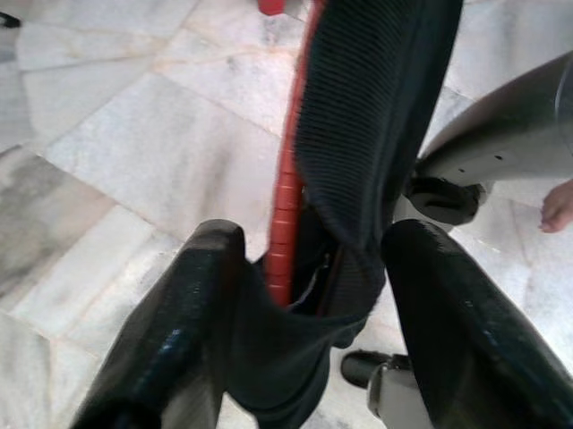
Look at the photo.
- How far is the surface at <106, 138> from the surface at <476, 182>?
(A) 1385 mm
(B) 781 mm
(C) 440 mm
(D) 2456 mm
- B
- The surface at <116, 348> is how far from the camera?
(A) 59 mm
(B) 42 mm
(C) 29 mm
- A
- Next: the surface at <496, 305> or the surface at <476, 182>, which is closer to the camera?
(A) the surface at <496, 305>
(B) the surface at <476, 182>
- A
